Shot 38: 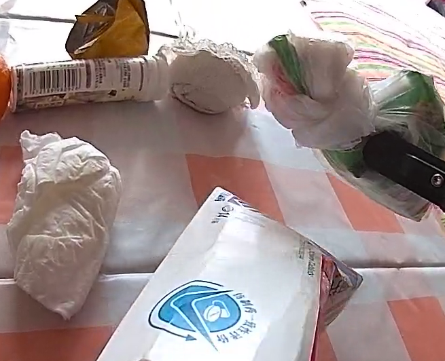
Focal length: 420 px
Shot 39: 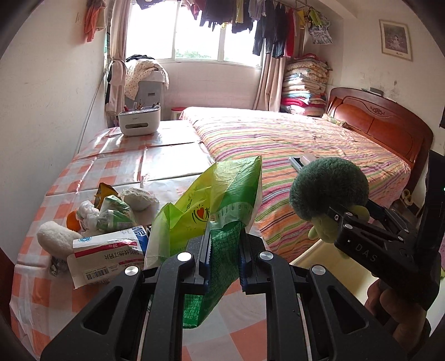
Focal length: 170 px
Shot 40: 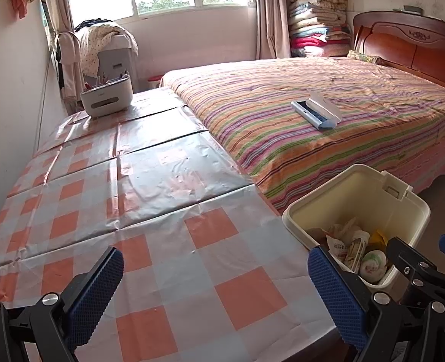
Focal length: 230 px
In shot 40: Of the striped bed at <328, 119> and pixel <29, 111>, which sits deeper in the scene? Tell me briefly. Pixel <29, 111> is farther.
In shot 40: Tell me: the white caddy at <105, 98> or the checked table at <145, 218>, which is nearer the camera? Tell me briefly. The closer one is the checked table.
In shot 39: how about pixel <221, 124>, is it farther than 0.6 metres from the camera yes
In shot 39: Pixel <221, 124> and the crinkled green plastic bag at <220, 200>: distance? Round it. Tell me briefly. I'd say 0.88 metres.
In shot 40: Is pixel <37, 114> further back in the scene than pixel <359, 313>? yes
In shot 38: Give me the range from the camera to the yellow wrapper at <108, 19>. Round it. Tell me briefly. It's roughly 0.26 metres from the lens.
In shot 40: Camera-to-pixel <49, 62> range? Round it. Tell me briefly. Approximately 1.15 metres.
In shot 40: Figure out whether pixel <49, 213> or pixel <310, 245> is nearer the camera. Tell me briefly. Pixel <310, 245> sits closer.
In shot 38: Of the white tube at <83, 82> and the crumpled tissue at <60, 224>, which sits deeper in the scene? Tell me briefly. Looks like the white tube.
